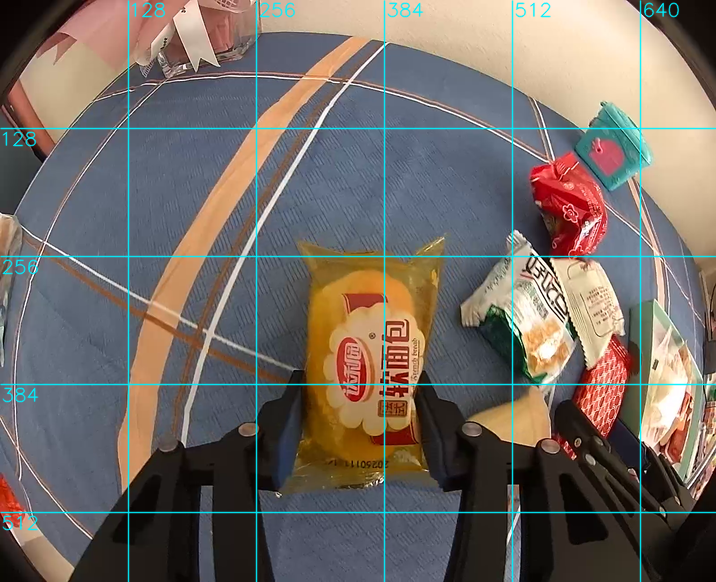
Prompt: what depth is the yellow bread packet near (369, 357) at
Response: ~88 millimetres

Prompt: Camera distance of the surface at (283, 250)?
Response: ~139 millimetres

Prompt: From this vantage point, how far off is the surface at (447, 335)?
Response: ~136 millimetres

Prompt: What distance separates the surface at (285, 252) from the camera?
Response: ~138 millimetres

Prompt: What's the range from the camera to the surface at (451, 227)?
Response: ~151 millimetres

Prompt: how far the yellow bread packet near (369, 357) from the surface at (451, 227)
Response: ~104 millimetres

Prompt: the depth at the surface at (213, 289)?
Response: ~129 millimetres

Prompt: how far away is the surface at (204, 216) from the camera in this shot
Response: ~139 millimetres

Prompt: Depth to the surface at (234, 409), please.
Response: ~117 millimetres

